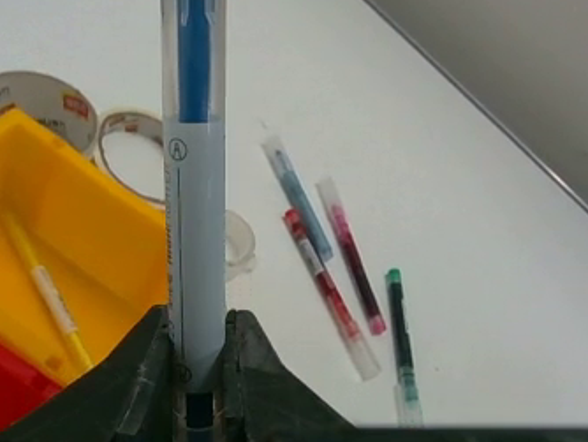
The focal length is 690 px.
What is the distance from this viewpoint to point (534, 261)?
643 millimetres

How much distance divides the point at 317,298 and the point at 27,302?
0.674 feet

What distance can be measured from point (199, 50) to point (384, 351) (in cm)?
41.8

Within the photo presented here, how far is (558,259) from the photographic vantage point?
661 millimetres

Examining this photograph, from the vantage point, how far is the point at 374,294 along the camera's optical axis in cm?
52.5

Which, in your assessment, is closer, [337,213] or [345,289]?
[345,289]

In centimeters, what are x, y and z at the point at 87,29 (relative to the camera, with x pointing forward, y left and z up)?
(56.8, 17.4, 16.1)

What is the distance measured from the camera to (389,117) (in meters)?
0.683

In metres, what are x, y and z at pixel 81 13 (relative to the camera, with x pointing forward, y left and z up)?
(0.578, 0.182, 0.178)

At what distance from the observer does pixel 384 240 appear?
1.871 feet

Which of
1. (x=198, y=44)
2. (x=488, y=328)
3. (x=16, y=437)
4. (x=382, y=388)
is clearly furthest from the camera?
(x=488, y=328)

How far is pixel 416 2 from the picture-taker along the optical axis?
868 mm

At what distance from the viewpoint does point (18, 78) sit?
0.452 metres

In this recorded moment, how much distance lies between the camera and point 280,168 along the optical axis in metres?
0.568

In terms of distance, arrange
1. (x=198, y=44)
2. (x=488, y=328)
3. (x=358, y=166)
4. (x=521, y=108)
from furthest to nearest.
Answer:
(x=521, y=108) → (x=358, y=166) → (x=488, y=328) → (x=198, y=44)

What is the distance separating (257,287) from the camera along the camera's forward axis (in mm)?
484

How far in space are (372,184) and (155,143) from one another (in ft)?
0.639

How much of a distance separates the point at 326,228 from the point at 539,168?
0.310 meters

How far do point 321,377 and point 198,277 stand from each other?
35.9 centimetres

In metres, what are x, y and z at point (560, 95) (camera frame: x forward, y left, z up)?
(0.803, -0.296, 0.139)

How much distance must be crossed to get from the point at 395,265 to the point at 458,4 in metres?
0.417

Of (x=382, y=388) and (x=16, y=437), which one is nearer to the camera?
(x=16, y=437)

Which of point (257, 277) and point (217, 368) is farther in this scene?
point (257, 277)
